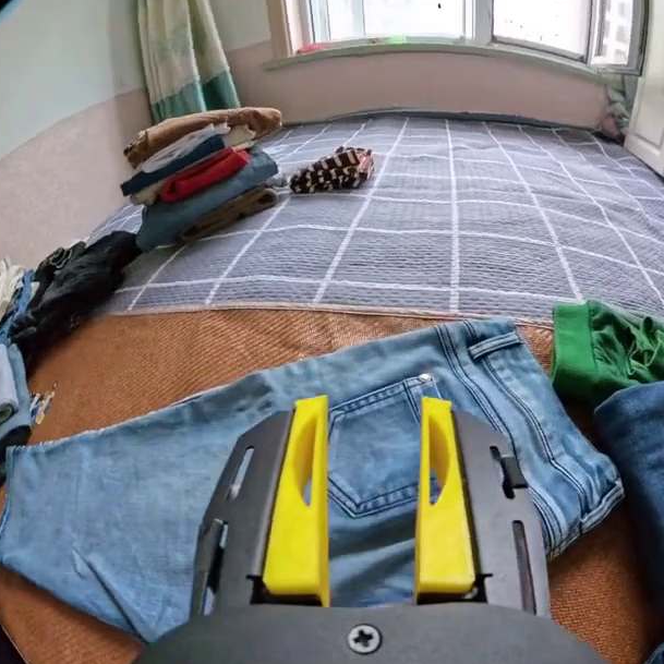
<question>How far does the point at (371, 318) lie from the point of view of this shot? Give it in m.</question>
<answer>That's 0.604 m.</answer>
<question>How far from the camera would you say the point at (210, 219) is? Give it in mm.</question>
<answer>About 1025 mm from the camera.</answer>
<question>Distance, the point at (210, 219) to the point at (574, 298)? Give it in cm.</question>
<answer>Approximately 109.0 cm.</answer>
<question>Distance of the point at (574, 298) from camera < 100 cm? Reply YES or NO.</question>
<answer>YES</answer>
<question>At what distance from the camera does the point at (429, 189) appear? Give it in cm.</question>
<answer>Roughly 103.5 cm from the viewpoint.</answer>
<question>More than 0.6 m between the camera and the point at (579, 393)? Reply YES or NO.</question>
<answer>NO</answer>
